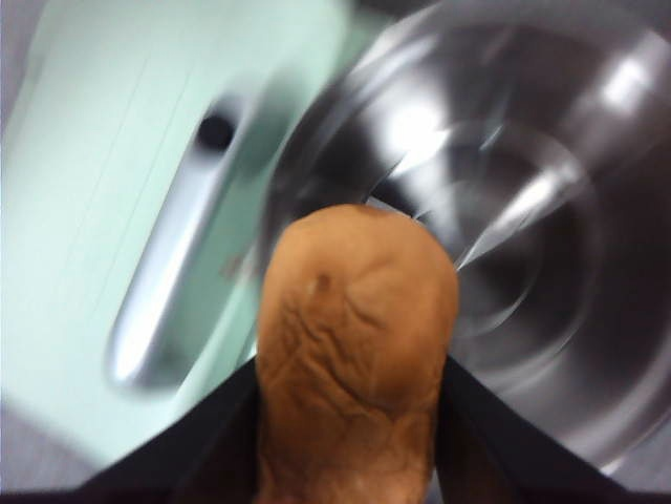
Prompt: Tell me the distance from the viewpoint to point (x=456, y=104). Tell me briefly.
Response: 21.5 cm or so.

Prompt: Camera-wise, the chrome handle at (x=167, y=284) or the orange-brown potato at (x=356, y=347), which is closer? Tell me briefly.
Response: That would be the orange-brown potato.

Prompt: Hey, which is nearer the camera, point (x=244, y=59) or point (x=606, y=387)? Tell me briefly.
Response: Closer: point (x=606, y=387)

Prompt: Please tell me the depth of point (x=296, y=275) as seen from the camera. Tell me briefly.
Response: It's roughly 9.8 cm from the lens.

Prompt: Which is further off, point (x=495, y=363) or point (x=6, y=352)? Tell me briefly.
Response: That's point (x=6, y=352).

Prompt: How far is point (x=482, y=363) from me, looking through this camera? Tell me briefly.
Response: Approximately 21.9 cm.

